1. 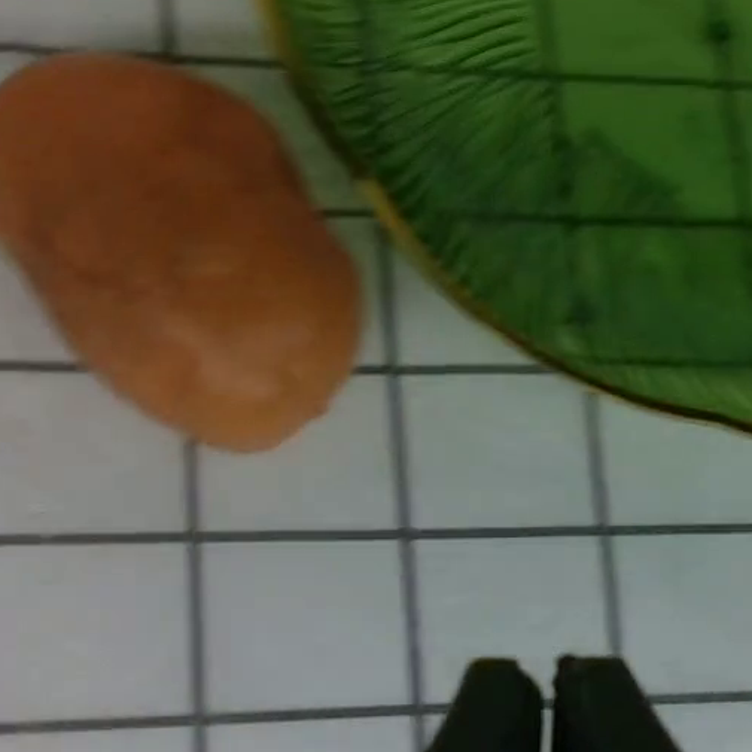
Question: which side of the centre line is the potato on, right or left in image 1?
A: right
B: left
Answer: B

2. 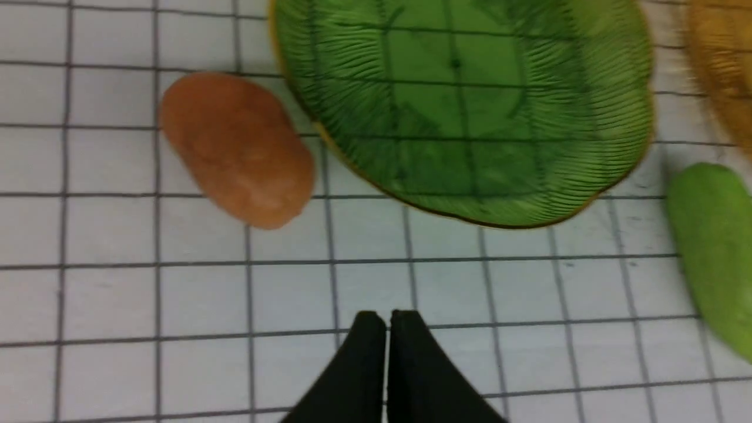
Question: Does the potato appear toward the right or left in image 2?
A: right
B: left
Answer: B

